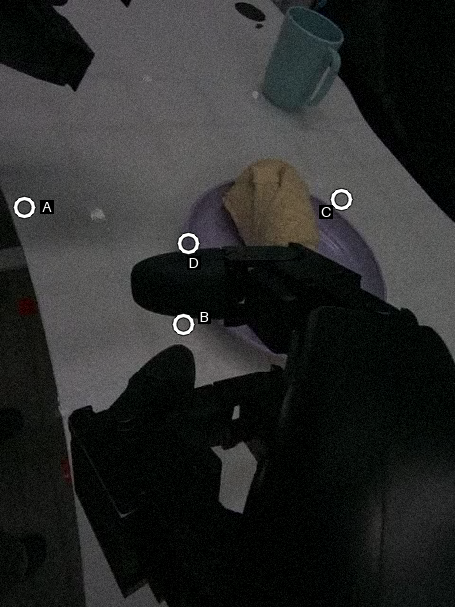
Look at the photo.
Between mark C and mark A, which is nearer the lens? mark A
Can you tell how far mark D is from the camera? around 32.9 centimeters
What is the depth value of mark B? around 31.1 centimeters
